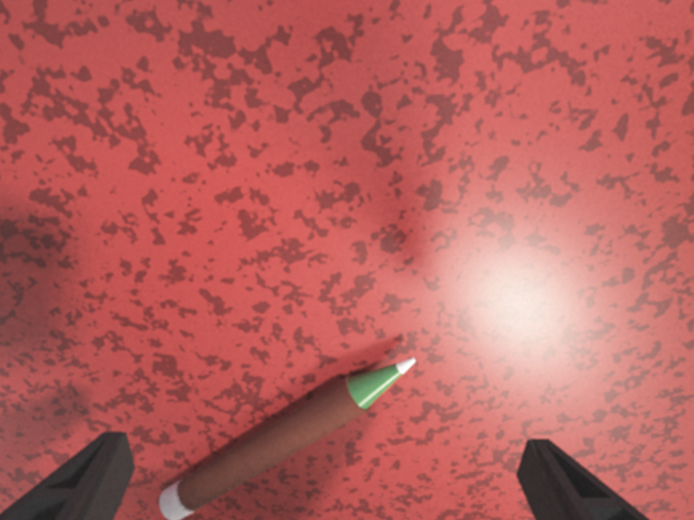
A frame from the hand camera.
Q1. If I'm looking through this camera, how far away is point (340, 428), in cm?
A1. Around 14.4 centimeters.

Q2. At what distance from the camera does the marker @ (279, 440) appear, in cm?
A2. Around 13.2 centimeters.

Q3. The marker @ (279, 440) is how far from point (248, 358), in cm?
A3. Around 2.6 centimeters.

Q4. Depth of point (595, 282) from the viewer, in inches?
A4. Around 4.8 inches.

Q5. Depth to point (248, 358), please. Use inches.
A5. Around 5.1 inches.

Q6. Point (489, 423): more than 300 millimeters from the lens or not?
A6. No.

